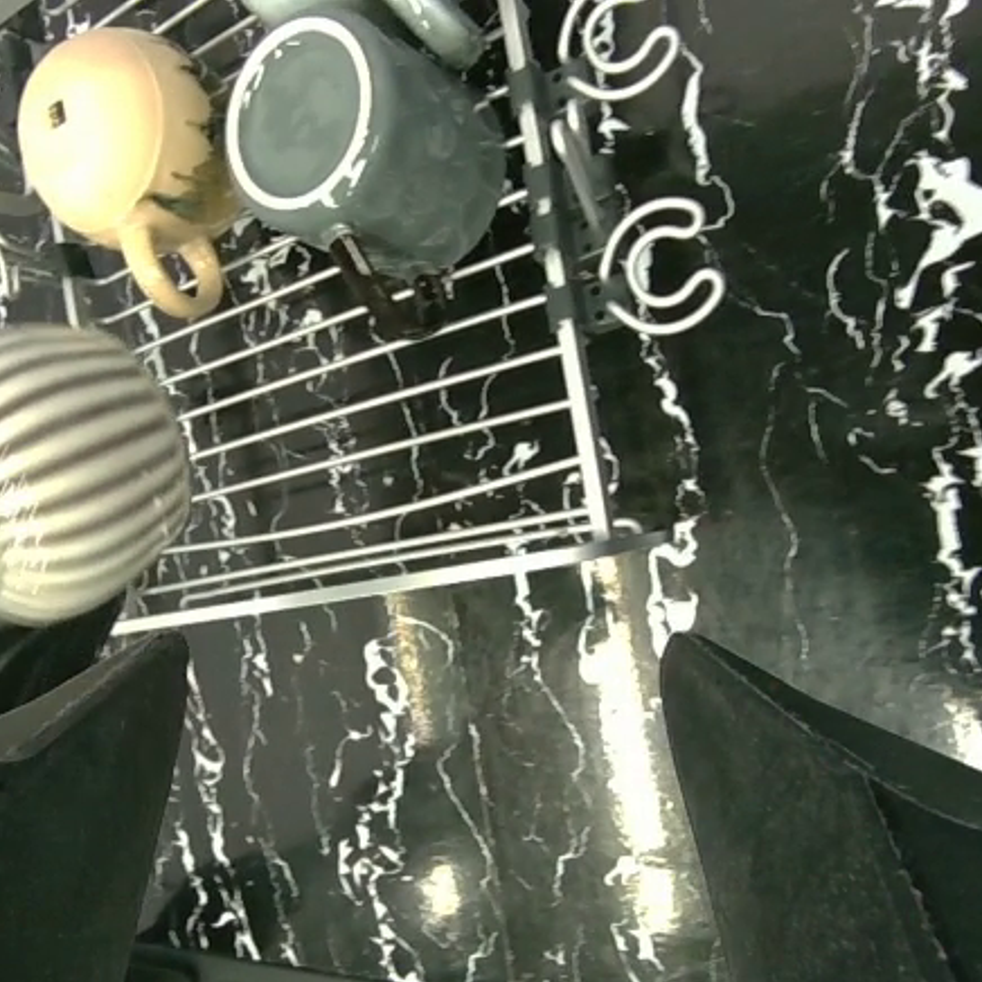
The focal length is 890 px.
Operator: If the arms must not cross, with one working from the image's left and the other from its right, which object goes to the right arm, the beige mug @ 120,161 or the grey-green mug @ 365,154?
Robot: the grey-green mug
Operator: Would shifting the grey-green mug @ 365,154 a little to the right in the picture bring it closer to the beige mug @ 120,161 there?
Robot: no
